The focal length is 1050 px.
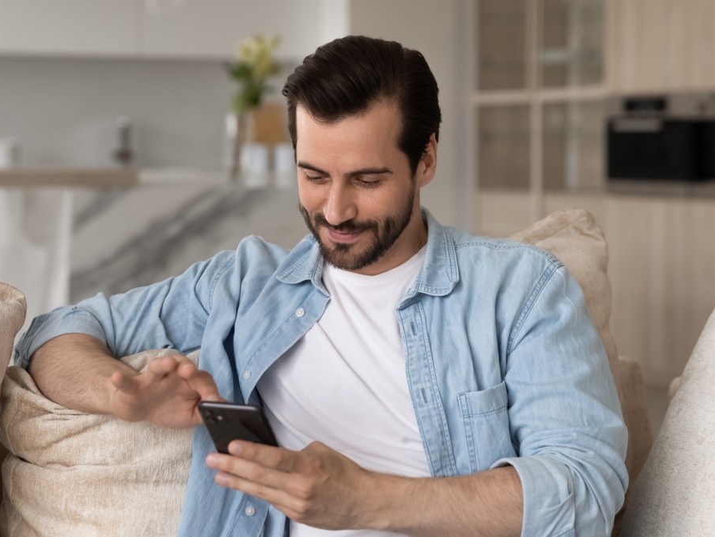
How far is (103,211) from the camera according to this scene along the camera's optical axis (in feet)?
12.0

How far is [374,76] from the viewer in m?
1.43

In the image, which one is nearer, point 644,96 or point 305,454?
point 305,454

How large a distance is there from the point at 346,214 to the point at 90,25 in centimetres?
440

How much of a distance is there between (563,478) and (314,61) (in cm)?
65

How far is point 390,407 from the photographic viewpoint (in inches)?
57.7

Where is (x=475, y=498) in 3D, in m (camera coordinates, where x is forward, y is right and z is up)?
(1.26, 0.14, -0.27)

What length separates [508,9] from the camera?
540cm

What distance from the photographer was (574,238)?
6.04 ft

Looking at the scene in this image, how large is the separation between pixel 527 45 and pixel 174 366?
14.2 feet

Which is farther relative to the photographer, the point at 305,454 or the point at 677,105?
the point at 677,105

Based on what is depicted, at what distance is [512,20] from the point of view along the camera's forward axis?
539 centimetres

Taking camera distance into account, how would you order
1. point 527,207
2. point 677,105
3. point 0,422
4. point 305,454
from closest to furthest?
point 305,454 → point 0,422 → point 677,105 → point 527,207

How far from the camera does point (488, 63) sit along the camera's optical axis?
5581 millimetres

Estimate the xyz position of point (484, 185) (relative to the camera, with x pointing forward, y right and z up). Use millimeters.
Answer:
(5671, 682, 446)

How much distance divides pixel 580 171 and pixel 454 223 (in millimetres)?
938

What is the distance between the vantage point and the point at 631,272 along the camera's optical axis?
4.64 m

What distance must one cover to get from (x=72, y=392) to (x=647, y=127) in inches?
143

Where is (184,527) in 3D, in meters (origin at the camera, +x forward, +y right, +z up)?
(1.43, -0.24, -0.35)

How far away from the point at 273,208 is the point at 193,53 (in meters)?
2.12

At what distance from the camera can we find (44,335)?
1515mm

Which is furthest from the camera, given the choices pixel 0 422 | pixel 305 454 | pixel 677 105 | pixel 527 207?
pixel 527 207

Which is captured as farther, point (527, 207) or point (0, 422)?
point (527, 207)
